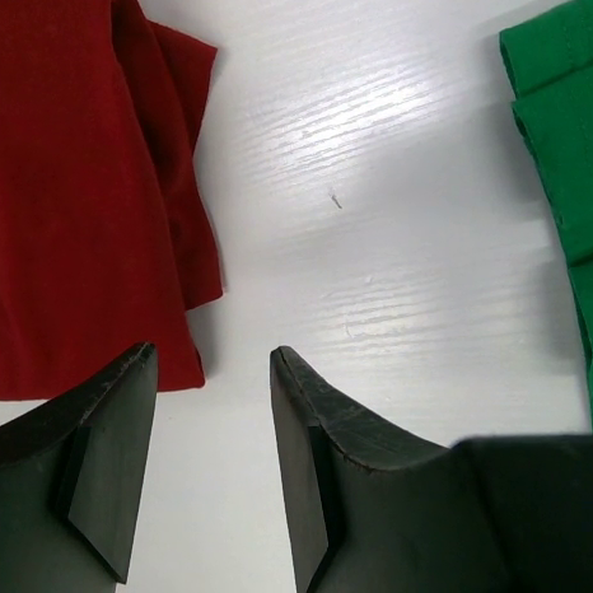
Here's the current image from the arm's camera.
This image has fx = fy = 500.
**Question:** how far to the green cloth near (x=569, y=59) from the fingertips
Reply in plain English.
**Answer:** Right now, the green cloth is 14.1 centimetres from the gripper tips.

